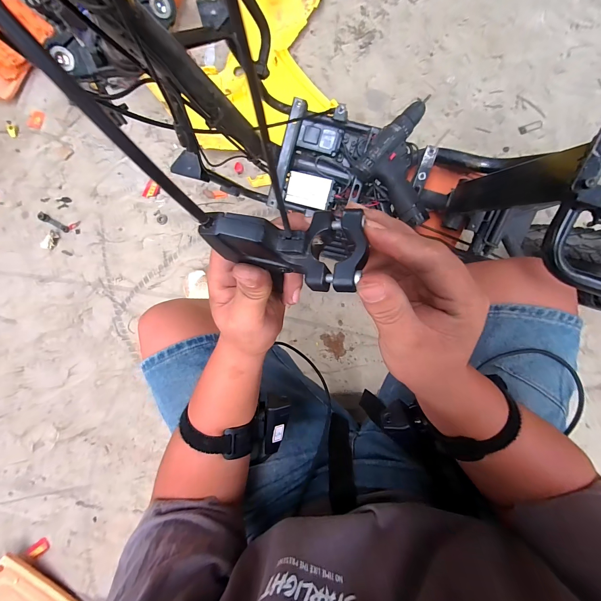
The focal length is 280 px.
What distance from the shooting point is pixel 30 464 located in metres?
0.92

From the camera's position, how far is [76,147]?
107.0cm

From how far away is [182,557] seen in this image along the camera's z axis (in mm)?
234

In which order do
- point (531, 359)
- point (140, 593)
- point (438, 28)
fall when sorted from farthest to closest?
point (438, 28) → point (531, 359) → point (140, 593)

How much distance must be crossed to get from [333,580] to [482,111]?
1248 mm

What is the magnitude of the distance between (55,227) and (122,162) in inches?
13.71

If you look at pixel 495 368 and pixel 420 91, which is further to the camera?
pixel 420 91

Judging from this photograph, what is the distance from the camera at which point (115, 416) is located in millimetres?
927

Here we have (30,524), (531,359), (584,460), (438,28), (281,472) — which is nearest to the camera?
(584,460)

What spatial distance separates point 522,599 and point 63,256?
53.41 inches

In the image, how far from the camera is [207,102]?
0.40 m

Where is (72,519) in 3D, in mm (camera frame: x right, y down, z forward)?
(-714, 685, 871)

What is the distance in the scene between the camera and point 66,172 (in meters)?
1.06

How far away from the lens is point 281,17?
994 mm

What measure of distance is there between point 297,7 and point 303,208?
2.992 feet

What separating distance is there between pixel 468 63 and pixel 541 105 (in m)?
0.28

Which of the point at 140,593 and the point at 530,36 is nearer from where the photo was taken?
the point at 140,593

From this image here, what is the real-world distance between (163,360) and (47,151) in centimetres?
123.8

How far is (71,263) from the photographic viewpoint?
1.01 m

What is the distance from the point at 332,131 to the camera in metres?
0.60

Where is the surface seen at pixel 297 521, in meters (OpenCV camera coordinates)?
(-0.003, 0.205, 0.257)

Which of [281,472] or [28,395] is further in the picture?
[28,395]

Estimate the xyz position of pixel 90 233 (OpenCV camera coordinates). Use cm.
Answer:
(-77.6, -24.9, 103.1)
